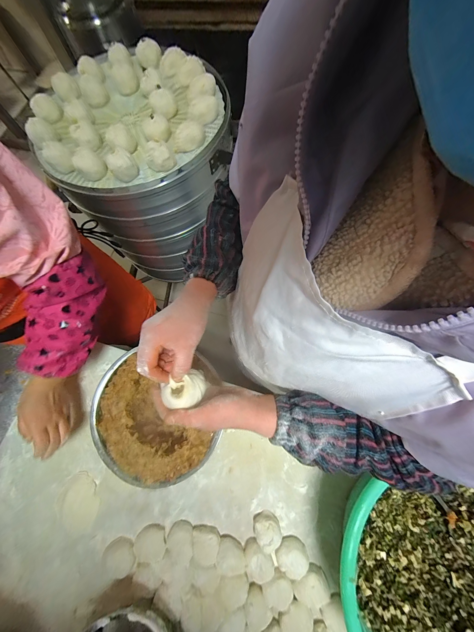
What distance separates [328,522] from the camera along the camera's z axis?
46.2 centimetres

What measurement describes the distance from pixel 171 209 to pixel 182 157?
12.8cm

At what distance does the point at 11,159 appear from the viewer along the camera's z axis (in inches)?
12.38

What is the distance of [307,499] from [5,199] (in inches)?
27.58

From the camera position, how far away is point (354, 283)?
0.16 metres

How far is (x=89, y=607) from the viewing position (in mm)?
433

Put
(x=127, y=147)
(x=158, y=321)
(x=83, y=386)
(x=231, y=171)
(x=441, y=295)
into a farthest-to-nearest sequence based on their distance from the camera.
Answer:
(x=127, y=147)
(x=83, y=386)
(x=231, y=171)
(x=158, y=321)
(x=441, y=295)

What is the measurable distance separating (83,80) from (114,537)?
1.10m

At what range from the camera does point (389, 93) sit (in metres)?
0.12

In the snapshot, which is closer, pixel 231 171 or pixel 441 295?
pixel 441 295

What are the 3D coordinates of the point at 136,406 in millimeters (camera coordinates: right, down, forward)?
(-204, 185, 474)

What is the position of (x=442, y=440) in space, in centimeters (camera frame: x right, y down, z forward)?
(14.4, 8.7, 16.3)

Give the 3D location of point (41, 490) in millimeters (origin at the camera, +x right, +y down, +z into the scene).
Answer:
(-412, 368, 491)

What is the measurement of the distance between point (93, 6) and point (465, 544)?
2122 mm

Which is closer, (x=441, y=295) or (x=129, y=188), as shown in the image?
(x=441, y=295)

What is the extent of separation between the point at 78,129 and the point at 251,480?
2.973 ft

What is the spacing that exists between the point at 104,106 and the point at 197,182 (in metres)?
0.37

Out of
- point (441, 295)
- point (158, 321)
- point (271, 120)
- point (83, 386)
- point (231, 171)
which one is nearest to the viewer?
point (441, 295)

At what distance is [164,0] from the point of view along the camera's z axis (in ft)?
3.61

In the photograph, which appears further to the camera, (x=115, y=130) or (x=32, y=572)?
(x=115, y=130)

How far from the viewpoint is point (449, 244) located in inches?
5.31

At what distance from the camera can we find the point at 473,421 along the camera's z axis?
143 millimetres

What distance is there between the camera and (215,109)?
0.63 meters
